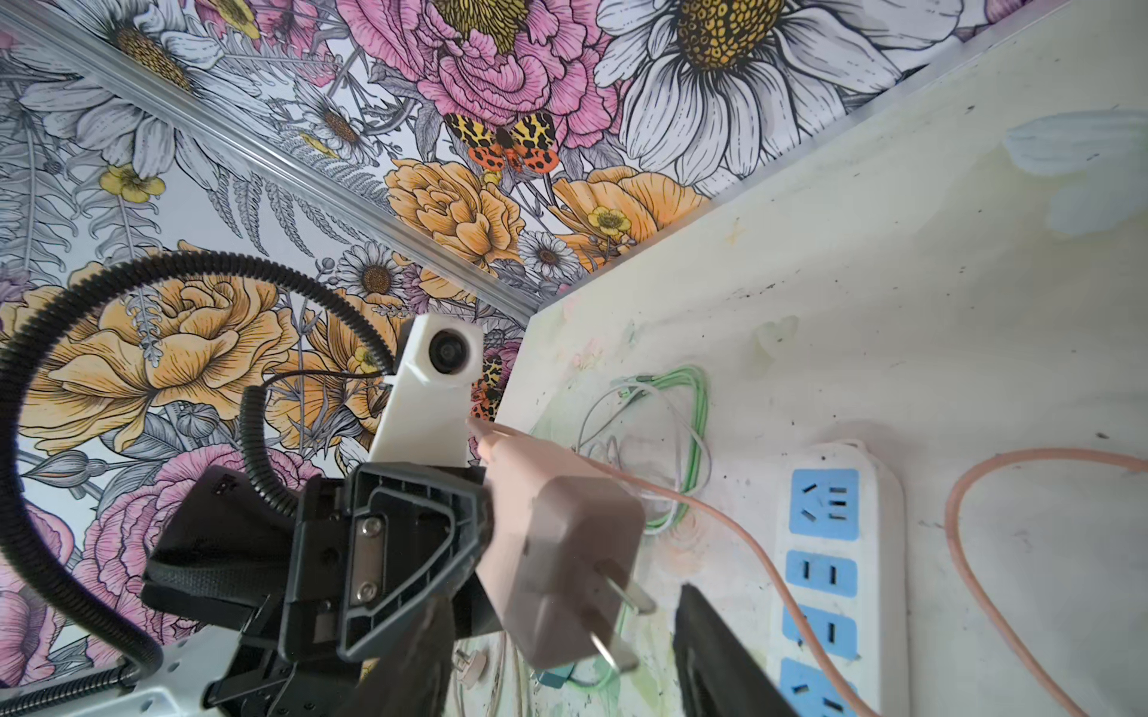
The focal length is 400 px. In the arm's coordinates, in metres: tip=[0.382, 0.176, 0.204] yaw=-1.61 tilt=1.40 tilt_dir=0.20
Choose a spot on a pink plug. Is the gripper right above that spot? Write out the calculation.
Pink plug: at (559, 545)
Going straight down, the gripper lands at: (558, 609)
Error right in the image ~ 0.013 m
Error up in the image ~ 0.008 m
Image right, in the arm's axes = (cos(yaw), sin(yaw)) = (cos(-1.61), sin(-1.61)) = (-0.039, -0.999)
Image up, in the arm's axes = (-sin(yaw), cos(yaw)) = (0.999, -0.039)
Move = error right * image right + error up * image up = 0.013 * (-0.039, -0.999) + 0.008 * (0.999, -0.039) = (0.007, -0.013) m
Target = tip + move = (0.382, 0.176) + (0.007, -0.013) = (0.389, 0.163) m
Distance to move = sqrt(0.007**2 + (-0.013)**2) = 0.015 m
Lined up (within 0.02 m)? 0.015 < 0.02, so yes
